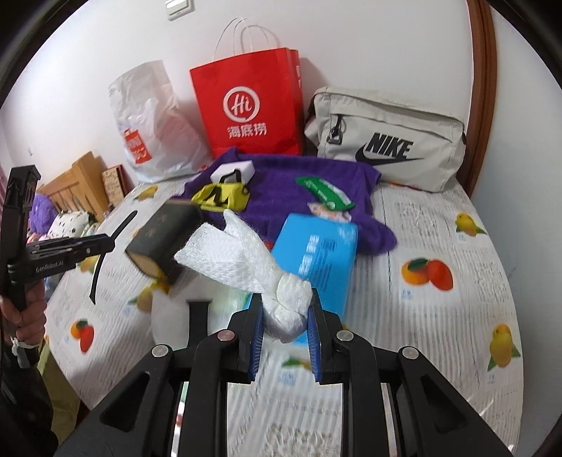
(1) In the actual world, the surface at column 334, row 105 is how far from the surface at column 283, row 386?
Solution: about 46.7 centimetres
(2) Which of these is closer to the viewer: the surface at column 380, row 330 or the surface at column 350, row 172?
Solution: the surface at column 380, row 330
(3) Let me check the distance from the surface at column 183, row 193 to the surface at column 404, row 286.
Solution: about 40.5 centimetres
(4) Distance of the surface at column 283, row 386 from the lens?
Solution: about 17.7 centimetres
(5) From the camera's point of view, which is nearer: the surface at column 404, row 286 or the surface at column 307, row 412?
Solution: the surface at column 307, row 412
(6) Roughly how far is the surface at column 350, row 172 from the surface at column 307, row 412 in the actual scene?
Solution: about 39.6 centimetres
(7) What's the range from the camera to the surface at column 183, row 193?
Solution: about 38.2 centimetres
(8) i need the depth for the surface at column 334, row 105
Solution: about 36.9 centimetres
